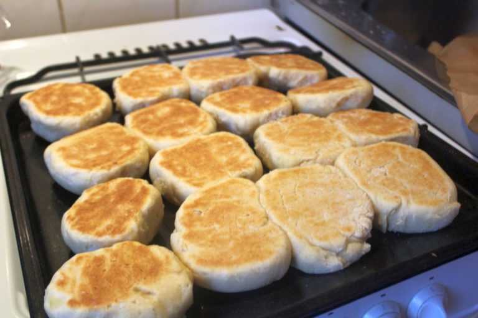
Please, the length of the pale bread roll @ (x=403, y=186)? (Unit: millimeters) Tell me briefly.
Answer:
close to 95 mm
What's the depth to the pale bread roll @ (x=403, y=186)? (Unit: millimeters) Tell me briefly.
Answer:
Somewhere near 521 mm.
